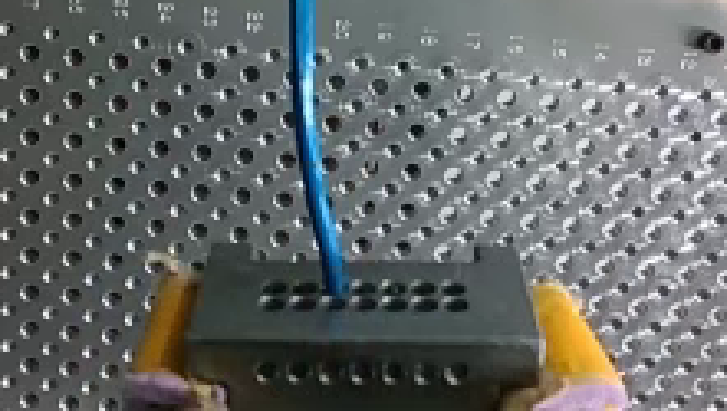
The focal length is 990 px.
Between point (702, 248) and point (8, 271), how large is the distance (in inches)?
13.34

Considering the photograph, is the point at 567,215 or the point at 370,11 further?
the point at 567,215

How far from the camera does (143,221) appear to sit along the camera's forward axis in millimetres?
475

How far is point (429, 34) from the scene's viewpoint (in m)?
0.45

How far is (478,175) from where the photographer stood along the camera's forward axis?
18.51 inches

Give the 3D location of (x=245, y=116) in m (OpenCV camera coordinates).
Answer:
(-0.056, -0.042, 0.462)

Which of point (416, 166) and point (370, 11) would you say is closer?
point (370, 11)

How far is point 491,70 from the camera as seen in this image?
1.497ft

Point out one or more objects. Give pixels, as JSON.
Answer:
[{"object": "dark grey perforated block connector", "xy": [360, 310]}]

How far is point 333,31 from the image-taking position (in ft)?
1.46

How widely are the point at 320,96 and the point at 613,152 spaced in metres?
0.14

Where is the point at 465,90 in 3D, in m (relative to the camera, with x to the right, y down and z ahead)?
(0.048, -0.054, 0.461)

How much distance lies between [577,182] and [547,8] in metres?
0.09

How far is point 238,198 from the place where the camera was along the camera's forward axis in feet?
1.56

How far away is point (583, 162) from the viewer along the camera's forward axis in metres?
0.47

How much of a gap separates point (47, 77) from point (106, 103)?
0.03 metres

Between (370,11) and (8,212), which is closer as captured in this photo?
(370,11)

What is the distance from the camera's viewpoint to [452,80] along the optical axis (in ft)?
1.49
